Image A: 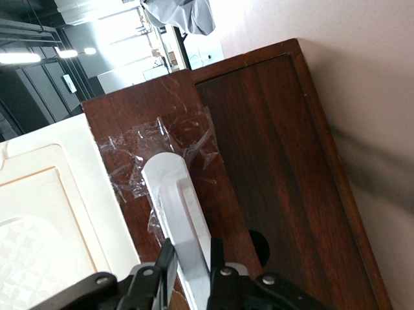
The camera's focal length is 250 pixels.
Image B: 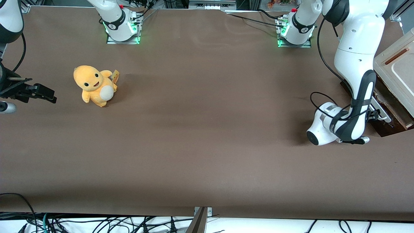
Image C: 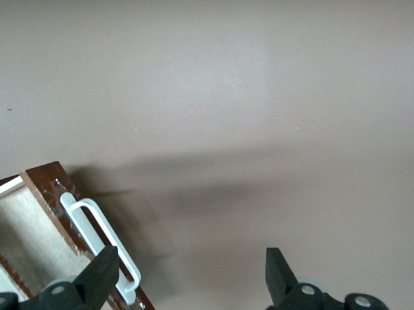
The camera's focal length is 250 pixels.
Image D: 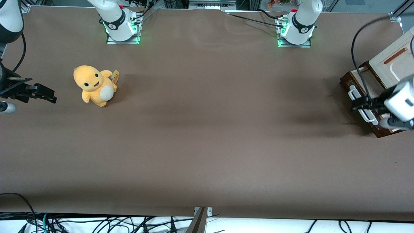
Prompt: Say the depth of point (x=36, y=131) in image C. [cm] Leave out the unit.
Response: 52.3

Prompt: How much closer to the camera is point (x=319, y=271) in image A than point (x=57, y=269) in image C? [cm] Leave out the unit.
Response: 18.5

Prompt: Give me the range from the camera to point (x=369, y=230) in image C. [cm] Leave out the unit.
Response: 55.9

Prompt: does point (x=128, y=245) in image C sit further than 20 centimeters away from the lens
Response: Yes

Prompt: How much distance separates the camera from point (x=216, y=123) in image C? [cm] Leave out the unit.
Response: 51.2

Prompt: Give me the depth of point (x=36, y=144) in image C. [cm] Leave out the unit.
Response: 52.8

